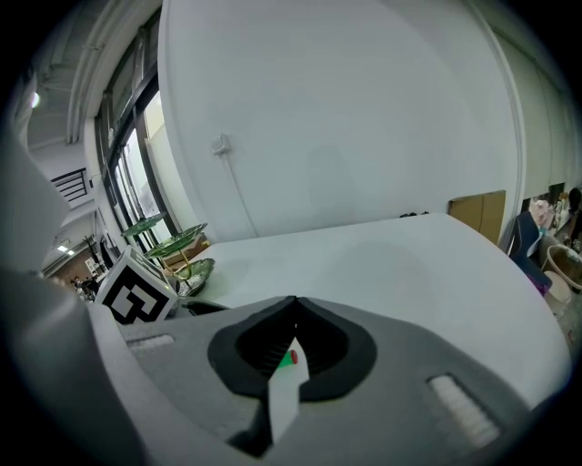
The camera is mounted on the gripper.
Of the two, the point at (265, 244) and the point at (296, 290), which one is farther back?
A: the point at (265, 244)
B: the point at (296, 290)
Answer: A
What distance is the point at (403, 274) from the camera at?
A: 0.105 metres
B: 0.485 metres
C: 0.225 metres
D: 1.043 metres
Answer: C
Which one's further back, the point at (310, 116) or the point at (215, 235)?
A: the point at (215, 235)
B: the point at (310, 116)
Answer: A
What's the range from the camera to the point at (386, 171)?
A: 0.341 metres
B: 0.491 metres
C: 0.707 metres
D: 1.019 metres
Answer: B
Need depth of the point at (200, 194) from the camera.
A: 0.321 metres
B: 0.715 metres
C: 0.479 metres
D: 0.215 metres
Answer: B
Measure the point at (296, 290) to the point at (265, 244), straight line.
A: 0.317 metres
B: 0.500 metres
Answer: A
